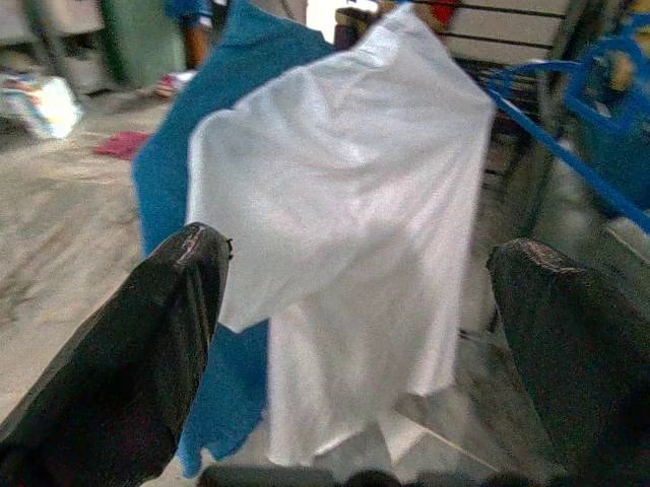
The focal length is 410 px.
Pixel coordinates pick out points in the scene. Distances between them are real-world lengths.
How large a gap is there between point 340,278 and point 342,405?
0.986 ft

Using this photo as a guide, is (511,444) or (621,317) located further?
(511,444)

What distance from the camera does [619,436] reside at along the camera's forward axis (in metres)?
0.064

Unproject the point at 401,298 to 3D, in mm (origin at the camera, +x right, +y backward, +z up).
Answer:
(109, -583, -81)

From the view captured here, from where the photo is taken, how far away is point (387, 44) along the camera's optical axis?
351 millimetres

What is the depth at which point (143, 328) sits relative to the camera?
0.203ft

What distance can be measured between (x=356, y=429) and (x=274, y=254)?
509 mm

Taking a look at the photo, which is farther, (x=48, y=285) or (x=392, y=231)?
(x=48, y=285)

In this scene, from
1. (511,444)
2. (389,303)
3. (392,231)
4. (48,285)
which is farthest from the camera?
(48,285)

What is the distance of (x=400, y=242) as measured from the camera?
0.508m

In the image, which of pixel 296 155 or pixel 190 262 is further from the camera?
pixel 296 155

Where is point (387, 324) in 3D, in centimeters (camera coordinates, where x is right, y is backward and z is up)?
(9.2, -60.3, -12.1)

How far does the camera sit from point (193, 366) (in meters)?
0.079

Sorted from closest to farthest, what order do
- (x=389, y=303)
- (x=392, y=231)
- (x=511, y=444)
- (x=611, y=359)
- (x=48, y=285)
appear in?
(x=611, y=359) → (x=392, y=231) → (x=389, y=303) → (x=511, y=444) → (x=48, y=285)

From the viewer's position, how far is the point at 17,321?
1046mm

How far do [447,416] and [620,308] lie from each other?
36.73 inches

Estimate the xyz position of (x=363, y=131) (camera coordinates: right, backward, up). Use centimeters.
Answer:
(3.5, -37.7, 10.0)

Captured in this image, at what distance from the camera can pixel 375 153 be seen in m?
0.402

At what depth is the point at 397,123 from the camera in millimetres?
404

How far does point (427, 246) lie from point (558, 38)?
0.849m

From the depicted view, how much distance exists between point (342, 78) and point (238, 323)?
0.233 metres

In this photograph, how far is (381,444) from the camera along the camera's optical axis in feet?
2.768

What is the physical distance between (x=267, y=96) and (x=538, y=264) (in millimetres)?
268
